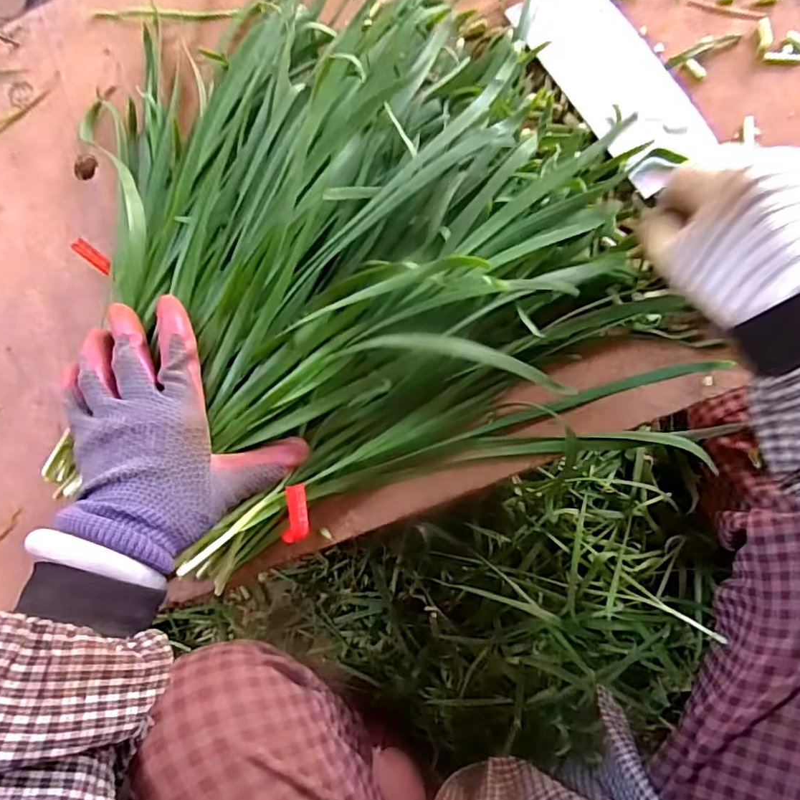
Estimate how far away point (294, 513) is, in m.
0.334
